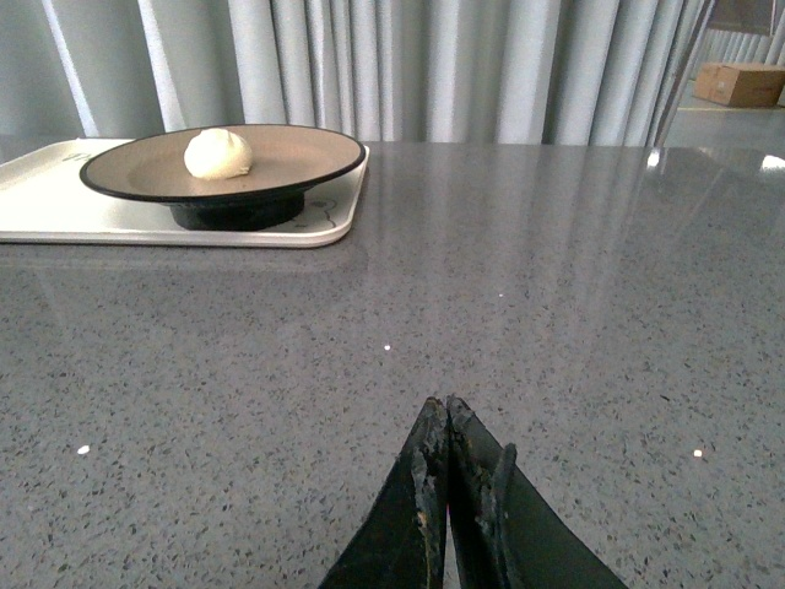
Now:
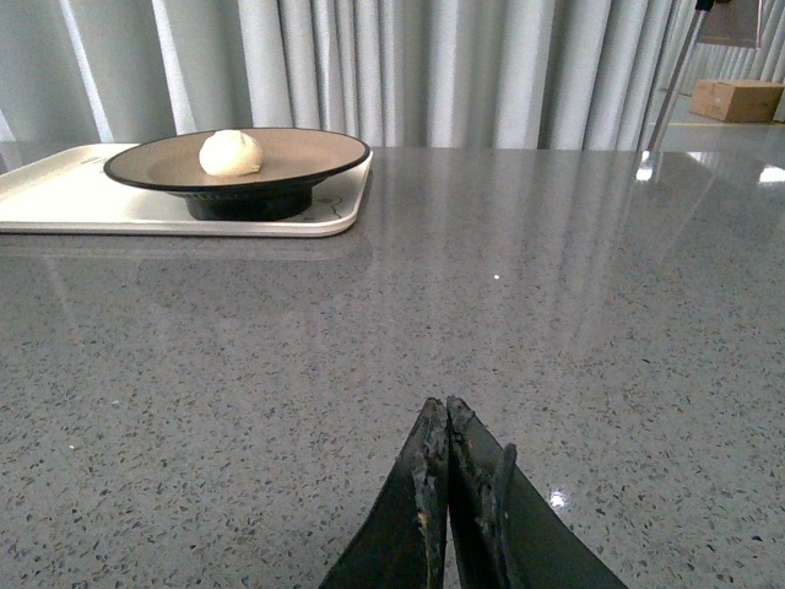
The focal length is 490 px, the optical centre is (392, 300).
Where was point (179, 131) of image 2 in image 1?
[167, 125]
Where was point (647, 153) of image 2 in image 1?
[654, 149]
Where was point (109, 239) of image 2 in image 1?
[88, 250]
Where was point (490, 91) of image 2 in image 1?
[492, 83]
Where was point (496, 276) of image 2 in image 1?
[500, 294]
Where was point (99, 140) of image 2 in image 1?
[83, 133]
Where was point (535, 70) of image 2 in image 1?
[540, 62]
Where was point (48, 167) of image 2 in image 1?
[27, 166]
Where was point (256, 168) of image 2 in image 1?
[245, 170]
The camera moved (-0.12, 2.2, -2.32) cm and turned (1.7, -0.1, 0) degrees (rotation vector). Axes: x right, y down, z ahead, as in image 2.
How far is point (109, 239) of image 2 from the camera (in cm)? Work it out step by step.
In image 1: (88, 250)
Lens distortion: small
With the camera's turn undone = (88, 250) rotated by (-1.7, 0.1, 0) degrees = (90, 265)
Shift in y = 265 - 239 = 26 px
Pixels from centre = 265 - 300 = -35 px
Depth = (focal length * move down - pixels from centre * move ahead) / shift = (490 * 2.2 - (-35) * (-2.32)) / 26 = (1078 - 81.2) / 26 = 996.8 / 26 = 38.3 cm
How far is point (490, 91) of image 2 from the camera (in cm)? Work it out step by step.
In image 1: (492, 83)
Lens distortion: small
With the camera's turn undone = (492, 83) rotated by (-1.7, 0.1, 0) degrees = (492, 100)
Shift in y = 100 - 91 = 9 px, too small to triangulate
Depth ~ 68.6 cm
